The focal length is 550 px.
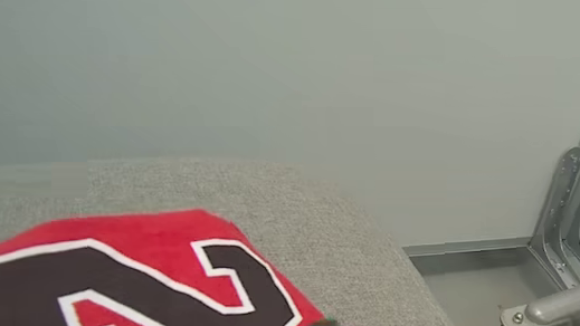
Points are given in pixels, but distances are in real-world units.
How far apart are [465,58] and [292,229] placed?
43.6 centimetres

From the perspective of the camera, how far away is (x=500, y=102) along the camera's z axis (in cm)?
69.9

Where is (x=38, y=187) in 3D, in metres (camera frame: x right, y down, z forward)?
(-0.130, 0.016, 0.340)

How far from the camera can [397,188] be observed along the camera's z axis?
2.412 feet

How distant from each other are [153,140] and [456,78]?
344 mm

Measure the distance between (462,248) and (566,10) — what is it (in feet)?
1.176

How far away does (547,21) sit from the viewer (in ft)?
2.158

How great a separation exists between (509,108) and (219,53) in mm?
357

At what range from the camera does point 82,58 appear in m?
0.593

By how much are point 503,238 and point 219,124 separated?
1.509 feet

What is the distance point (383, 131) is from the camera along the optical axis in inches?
27.14

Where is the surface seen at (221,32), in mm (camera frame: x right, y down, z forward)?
(-60, -121, 603)

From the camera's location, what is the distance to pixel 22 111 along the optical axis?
605mm

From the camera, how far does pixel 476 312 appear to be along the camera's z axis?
750 mm

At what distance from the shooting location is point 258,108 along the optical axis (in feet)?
2.122

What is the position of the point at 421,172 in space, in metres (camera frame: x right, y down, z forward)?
(0.169, 0.008, 0.729)

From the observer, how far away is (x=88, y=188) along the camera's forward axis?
1.113 ft

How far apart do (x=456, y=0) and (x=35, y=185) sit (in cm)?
46.7
